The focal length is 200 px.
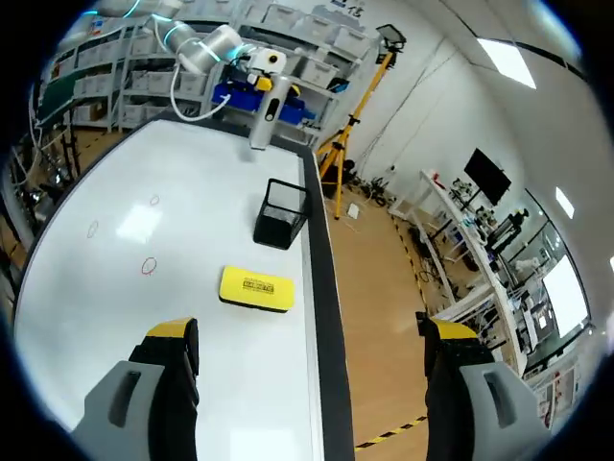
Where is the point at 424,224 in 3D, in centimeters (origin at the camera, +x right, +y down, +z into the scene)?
(181.7, -17.4, 290.9)

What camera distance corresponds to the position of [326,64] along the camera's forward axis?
125.7 centimetres

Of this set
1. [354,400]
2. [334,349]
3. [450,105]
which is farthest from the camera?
[450,105]

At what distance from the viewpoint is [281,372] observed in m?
0.232

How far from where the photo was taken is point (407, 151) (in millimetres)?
2451

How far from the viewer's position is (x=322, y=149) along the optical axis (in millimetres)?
1858

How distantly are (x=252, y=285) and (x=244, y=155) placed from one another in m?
0.420

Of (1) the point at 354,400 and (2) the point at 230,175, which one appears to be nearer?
(2) the point at 230,175

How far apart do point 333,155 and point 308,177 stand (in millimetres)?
1300

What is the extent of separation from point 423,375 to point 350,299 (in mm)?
932

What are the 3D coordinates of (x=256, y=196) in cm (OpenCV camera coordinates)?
(-12.6, -8.8, 44.4)

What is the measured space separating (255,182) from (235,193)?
0.072 meters

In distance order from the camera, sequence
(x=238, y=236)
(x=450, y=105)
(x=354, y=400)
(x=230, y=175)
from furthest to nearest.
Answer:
(x=450, y=105) > (x=354, y=400) > (x=230, y=175) > (x=238, y=236)

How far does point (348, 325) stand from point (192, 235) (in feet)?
3.888

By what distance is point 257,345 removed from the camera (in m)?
0.244

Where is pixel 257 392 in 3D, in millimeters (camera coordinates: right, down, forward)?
(-71, 205, 199)

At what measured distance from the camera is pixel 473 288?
7.964 ft

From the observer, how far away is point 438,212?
325.0 centimetres

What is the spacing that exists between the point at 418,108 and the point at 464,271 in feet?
8.885

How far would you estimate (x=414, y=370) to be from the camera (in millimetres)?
1151

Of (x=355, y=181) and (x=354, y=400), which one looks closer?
(x=354, y=400)

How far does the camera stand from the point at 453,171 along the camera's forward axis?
8.872 feet

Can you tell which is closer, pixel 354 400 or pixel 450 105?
pixel 354 400
